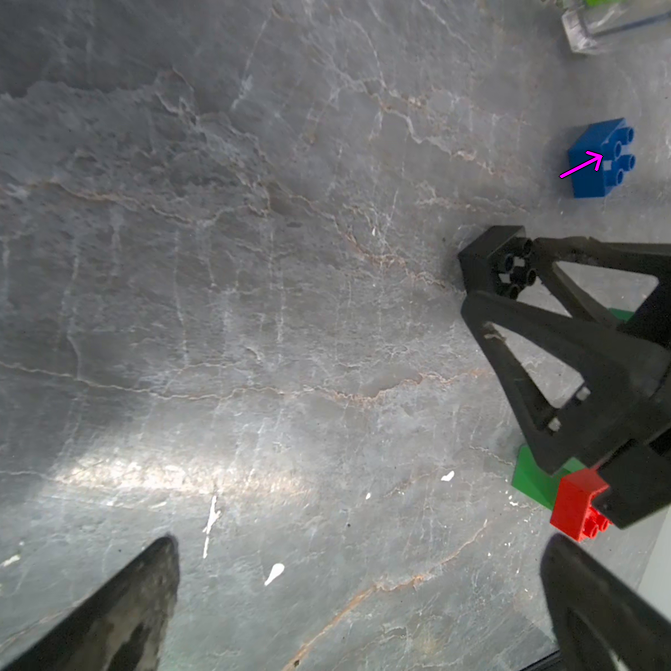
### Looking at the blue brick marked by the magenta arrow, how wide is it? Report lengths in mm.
39

